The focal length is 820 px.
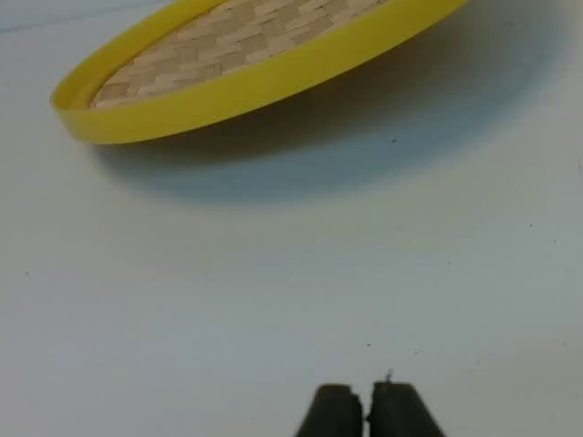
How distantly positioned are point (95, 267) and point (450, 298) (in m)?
0.162

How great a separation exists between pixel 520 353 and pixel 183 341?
0.131 m

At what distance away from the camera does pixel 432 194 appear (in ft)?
1.193

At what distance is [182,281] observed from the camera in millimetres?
355

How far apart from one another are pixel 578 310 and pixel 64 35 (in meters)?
0.410

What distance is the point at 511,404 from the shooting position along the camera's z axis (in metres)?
0.271

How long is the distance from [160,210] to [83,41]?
0.703 ft

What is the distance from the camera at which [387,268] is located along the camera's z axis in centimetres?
33.4

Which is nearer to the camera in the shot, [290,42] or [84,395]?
[84,395]

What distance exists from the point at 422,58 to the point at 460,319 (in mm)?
198

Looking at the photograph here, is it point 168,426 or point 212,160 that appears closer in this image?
point 168,426

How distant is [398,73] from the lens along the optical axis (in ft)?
1.465

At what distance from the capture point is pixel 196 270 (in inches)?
14.08

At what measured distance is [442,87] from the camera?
1.406 ft

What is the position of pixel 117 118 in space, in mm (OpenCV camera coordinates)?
(-73, -42, 352)

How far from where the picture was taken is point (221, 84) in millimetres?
330

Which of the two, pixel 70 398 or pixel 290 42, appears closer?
pixel 70 398

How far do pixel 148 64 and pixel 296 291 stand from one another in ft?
0.584

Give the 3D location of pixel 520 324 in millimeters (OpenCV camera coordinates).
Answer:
(85, 39, 297)

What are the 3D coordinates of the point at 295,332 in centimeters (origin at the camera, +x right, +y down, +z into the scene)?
(0.2, 4.5, 31.8)

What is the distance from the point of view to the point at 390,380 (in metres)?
0.291
